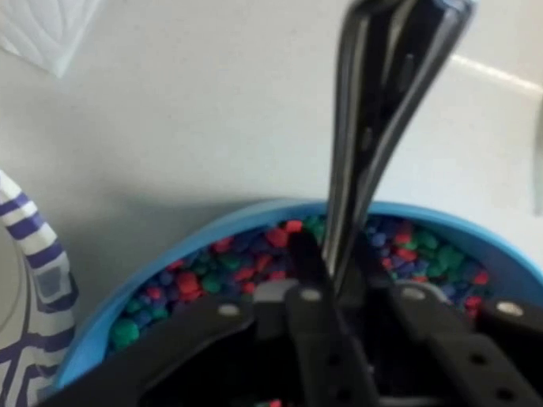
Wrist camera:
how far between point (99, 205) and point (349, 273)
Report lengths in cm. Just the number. 10.5
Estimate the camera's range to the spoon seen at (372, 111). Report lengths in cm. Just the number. 13.1
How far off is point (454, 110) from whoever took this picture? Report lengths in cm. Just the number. 22.0
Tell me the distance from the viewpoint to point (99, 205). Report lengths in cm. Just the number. 21.4
